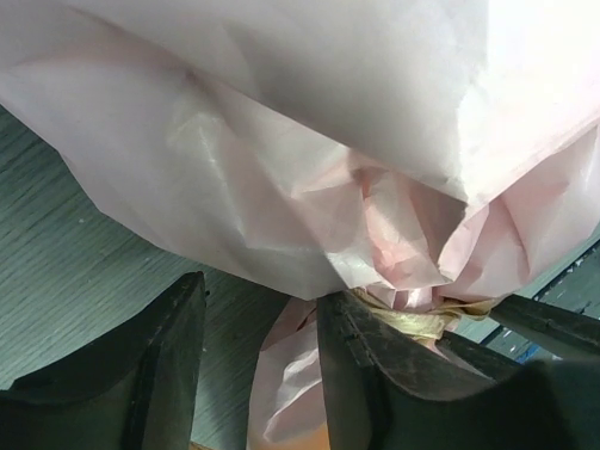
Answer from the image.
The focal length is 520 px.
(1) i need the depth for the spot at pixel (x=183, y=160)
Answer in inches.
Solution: 3.9 in
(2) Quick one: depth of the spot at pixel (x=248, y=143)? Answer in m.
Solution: 0.102 m
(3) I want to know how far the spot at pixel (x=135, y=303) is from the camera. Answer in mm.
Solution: 165 mm
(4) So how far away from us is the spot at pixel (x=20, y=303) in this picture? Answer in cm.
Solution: 14.2 cm
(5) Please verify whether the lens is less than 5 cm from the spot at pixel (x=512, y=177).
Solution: No
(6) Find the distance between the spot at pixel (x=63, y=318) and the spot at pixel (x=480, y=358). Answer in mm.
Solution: 128 mm
